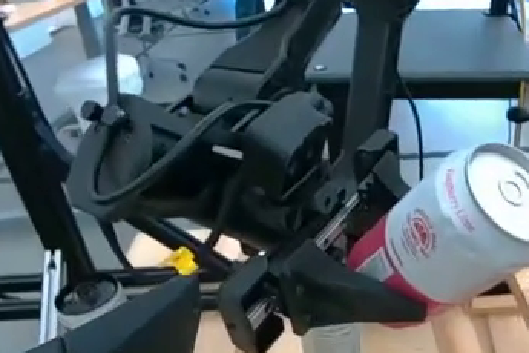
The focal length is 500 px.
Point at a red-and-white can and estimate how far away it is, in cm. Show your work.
Location: (468, 229)
Edges: (416, 187), (504, 278)
Apparent span = √((504 − 416)² + (278 − 187)²) = 127 px
True span ≈ 6.1 cm
Distance from the camera = focal length × true span / apparent span = 500 × 6.1 / 127 = 24.0 cm
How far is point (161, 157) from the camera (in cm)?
28.6
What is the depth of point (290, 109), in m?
0.294
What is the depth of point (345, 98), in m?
0.966
